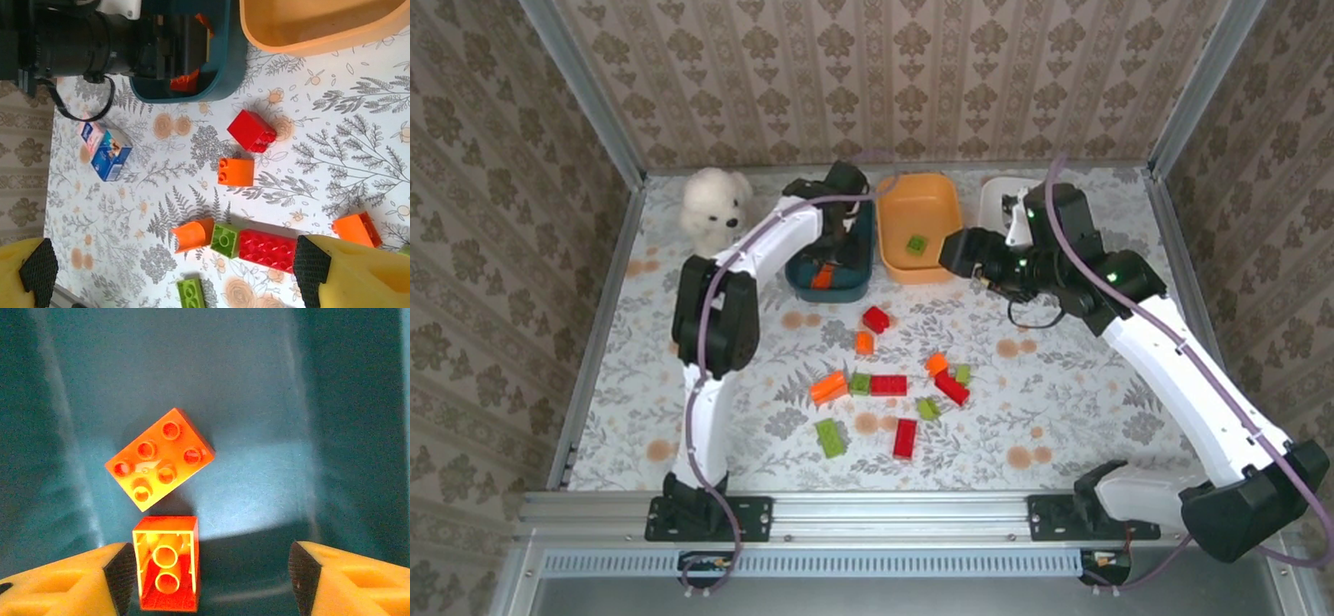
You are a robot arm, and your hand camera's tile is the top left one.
What side-to-side motion aligns the claw with the loose bricks near <253, 131>? Reply in plain English.
Should be 3.6in right.

The loose bricks near <253, 131> — how far ahead of the fingertips along the approach axis? Reply in plain English.
The loose bricks near <253, 131> is 9.9in ahead.

